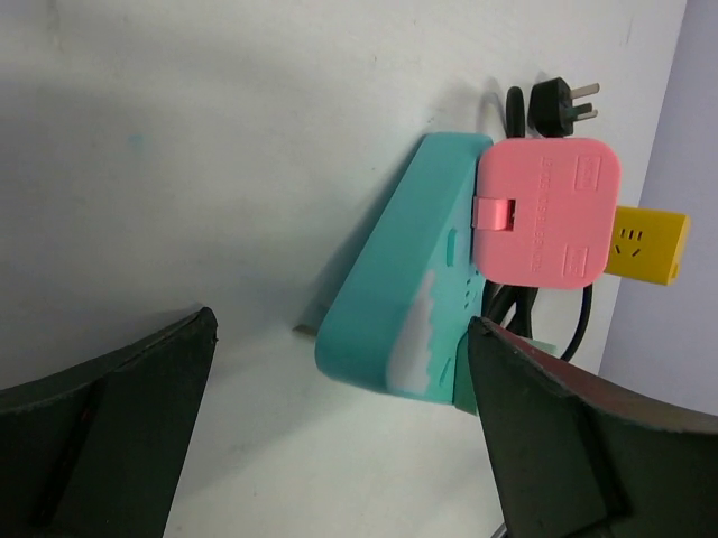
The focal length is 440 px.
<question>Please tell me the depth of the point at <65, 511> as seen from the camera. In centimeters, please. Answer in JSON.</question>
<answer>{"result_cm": 7.6}</answer>
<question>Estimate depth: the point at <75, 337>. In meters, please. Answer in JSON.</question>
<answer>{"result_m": 0.123}</answer>
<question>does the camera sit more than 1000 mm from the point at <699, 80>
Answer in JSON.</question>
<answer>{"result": false}</answer>
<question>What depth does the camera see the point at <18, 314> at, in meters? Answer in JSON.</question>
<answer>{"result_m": 0.112}</answer>
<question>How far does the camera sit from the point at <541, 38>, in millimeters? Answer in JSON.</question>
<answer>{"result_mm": 291}</answer>
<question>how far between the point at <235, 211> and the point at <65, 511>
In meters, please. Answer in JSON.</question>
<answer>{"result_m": 0.099}</answer>
